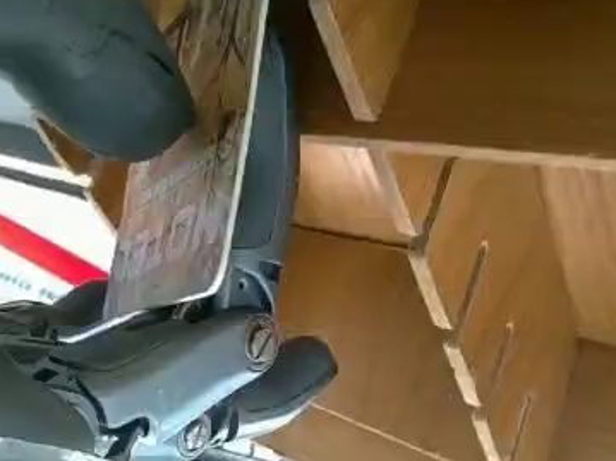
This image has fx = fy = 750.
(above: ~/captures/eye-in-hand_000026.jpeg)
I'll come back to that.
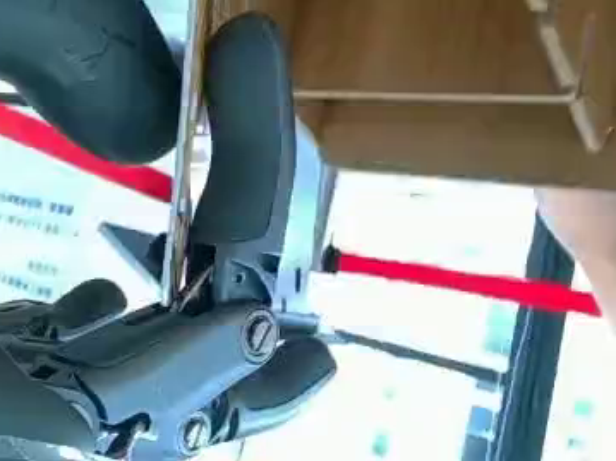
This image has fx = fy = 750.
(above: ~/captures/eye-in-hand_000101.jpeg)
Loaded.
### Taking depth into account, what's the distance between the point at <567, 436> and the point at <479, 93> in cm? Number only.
353

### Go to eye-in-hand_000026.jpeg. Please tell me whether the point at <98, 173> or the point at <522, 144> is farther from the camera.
point at <98, 173>

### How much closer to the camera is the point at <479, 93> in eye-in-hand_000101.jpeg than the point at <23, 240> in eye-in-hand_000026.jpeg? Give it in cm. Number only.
79

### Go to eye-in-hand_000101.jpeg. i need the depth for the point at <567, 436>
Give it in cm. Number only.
345

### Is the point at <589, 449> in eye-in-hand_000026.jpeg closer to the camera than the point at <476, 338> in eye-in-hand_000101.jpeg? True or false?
true

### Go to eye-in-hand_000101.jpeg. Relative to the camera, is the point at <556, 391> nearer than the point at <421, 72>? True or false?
false

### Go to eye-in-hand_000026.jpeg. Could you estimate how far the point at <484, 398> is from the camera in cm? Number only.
17

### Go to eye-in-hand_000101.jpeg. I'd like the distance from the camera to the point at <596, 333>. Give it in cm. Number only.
347

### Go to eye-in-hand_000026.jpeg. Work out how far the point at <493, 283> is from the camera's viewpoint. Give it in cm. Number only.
16

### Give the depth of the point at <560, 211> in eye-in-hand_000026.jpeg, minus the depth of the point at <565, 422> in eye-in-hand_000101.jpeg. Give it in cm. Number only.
-327

